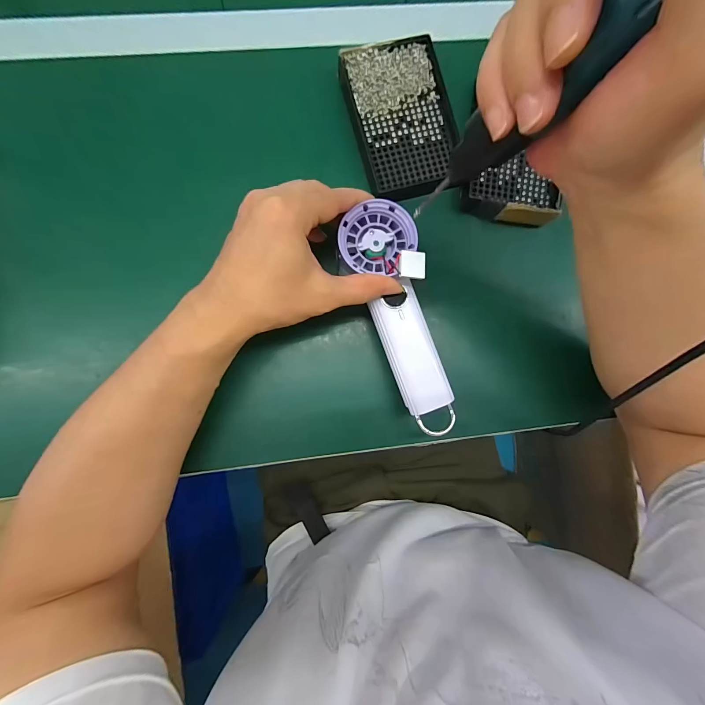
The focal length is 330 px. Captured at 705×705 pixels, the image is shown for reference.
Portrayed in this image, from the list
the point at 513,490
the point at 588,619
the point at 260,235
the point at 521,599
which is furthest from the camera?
the point at 513,490

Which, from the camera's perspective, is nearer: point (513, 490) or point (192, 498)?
point (513, 490)

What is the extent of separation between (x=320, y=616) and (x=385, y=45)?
51.5cm

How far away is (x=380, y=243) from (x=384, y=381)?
0.419 feet

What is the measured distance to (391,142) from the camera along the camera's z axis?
308 mm

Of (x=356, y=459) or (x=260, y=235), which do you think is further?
(x=356, y=459)

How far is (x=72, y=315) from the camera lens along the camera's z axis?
311 millimetres

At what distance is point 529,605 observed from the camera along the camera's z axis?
0.26 meters

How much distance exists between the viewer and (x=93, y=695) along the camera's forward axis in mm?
189

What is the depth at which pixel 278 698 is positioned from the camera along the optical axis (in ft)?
0.72

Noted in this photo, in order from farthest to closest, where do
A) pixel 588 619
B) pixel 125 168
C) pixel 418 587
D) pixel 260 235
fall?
pixel 125 168 → pixel 418 587 → pixel 588 619 → pixel 260 235

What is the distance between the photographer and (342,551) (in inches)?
14.08

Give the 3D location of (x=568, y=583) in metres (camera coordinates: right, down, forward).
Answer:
(0.173, 0.185, 0.263)

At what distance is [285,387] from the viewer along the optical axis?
0.31 m

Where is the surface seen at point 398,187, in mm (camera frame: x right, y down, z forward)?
(43, -155, 308)

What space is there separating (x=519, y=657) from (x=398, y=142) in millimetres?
421

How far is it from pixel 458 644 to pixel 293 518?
256 mm

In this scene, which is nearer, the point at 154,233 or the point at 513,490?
the point at 154,233

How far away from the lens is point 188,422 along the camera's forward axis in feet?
0.81

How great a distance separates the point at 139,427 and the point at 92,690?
0.15 metres

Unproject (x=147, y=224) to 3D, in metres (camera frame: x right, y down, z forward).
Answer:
(-0.250, -0.155, 0.399)

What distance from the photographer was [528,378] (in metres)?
0.33

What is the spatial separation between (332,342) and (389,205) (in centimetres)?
12.8
